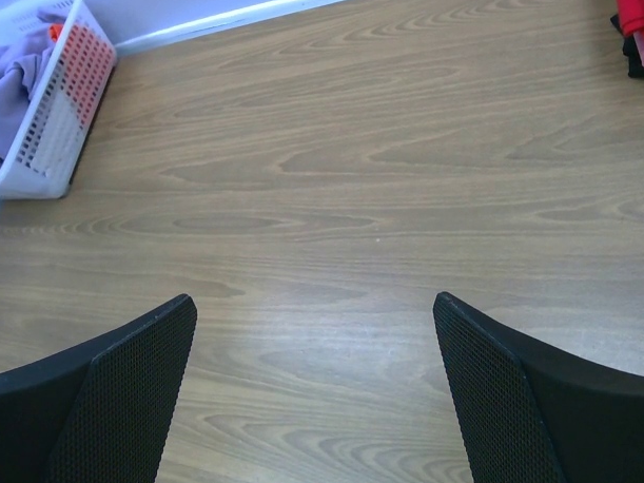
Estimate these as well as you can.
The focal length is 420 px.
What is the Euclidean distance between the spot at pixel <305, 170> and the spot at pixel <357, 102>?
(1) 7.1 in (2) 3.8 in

2

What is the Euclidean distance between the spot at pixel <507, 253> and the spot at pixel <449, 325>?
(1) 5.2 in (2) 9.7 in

2

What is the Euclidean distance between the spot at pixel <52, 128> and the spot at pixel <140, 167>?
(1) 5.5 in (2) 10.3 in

1

